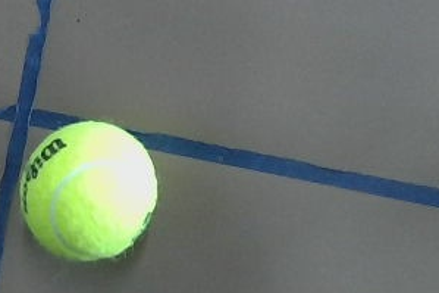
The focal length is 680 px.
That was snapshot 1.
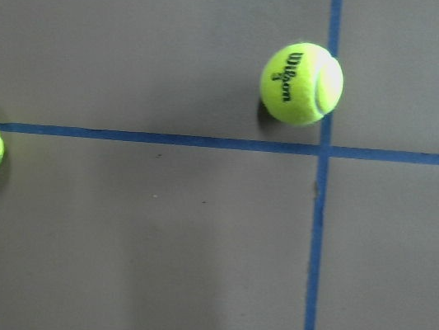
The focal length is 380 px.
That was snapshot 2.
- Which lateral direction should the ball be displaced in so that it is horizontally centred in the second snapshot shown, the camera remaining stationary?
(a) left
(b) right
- (a) left
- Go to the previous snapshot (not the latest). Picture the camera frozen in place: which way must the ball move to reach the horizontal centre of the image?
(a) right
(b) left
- (a) right
